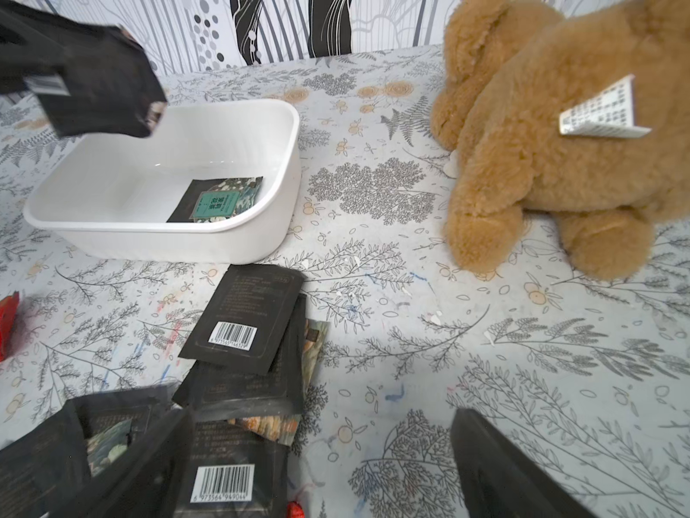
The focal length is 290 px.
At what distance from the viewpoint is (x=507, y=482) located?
73mm

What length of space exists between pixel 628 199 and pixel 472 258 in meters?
0.086

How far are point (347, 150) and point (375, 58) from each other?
218mm

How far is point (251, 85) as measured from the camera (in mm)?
460

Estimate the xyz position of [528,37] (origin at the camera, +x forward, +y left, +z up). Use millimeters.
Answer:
(241, -143, 162)

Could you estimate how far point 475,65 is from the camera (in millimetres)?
255

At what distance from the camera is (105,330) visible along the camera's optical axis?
0.236 m

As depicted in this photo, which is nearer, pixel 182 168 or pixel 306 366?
pixel 306 366

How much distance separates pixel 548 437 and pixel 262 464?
167 mm

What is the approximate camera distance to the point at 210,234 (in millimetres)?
210

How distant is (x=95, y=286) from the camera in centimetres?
26.3

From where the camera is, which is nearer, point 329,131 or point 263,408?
point 263,408

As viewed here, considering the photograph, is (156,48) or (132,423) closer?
(132,423)

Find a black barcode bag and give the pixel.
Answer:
(100, 80)

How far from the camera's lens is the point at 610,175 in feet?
0.531

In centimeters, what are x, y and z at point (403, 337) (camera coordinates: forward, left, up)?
(21.6, -4.1, -5.3)

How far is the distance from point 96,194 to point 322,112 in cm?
28.8

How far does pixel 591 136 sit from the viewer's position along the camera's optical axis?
153 mm
